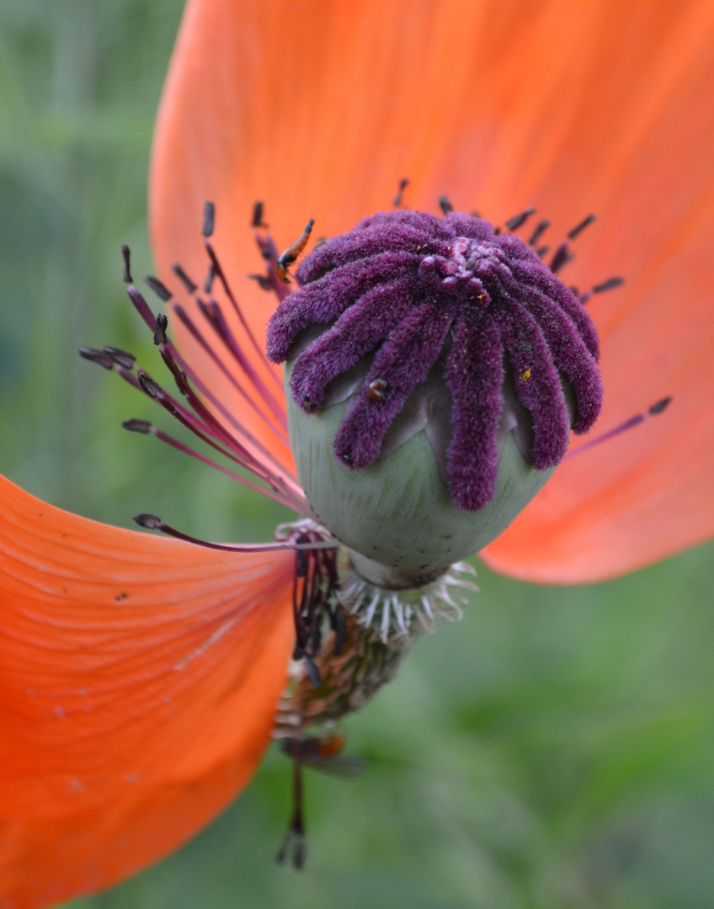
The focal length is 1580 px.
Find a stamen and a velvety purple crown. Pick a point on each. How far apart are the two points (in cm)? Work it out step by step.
Stamen: at (225, 546), depth ≈ 11.3 cm
Velvety purple crown: at (431, 319), depth ≈ 9.7 cm
Difference across the image ≈ 2.0 cm
Depth difference = 11.3 − 9.7 = 1.6 cm
Straight-line distance = √(difference across the image² + depth difference²) = √(2.0² + 1.6²) = 2.6 cm
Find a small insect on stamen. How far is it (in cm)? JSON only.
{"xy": [293, 252], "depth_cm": 10.7}
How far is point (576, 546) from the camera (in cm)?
13.5
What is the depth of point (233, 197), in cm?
14.0
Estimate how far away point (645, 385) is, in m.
0.137
